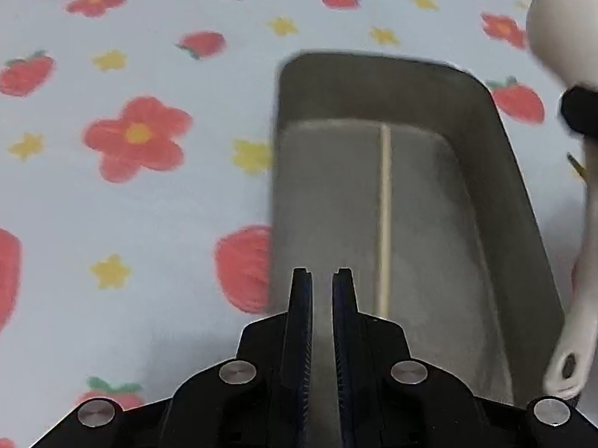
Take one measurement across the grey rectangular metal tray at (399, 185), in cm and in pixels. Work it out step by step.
Real size ≈ 13.3 cm
Edges: (271, 272), (530, 206)
Size in the image = √((530 − 271)² + (272 − 206)²) = 267 px
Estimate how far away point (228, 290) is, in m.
0.216
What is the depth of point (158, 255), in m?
0.222
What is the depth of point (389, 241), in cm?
24.2
